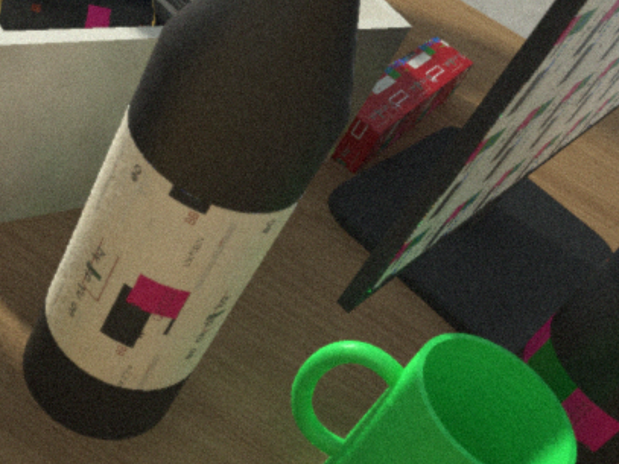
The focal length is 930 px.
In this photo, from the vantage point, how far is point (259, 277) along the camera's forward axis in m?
0.550

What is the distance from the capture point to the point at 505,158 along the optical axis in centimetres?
48.4

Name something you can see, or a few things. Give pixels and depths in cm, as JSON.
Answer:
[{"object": "box", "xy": [402, 101], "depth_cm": 70.5}, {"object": "monitor", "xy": [575, 79], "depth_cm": 47.5}]

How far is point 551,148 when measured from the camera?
2.020 ft

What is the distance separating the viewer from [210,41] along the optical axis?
0.307m

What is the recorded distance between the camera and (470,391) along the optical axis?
17.76 inches

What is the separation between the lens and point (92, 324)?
14.87 inches

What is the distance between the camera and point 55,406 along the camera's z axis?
0.411 metres

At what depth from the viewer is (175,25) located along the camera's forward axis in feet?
1.053
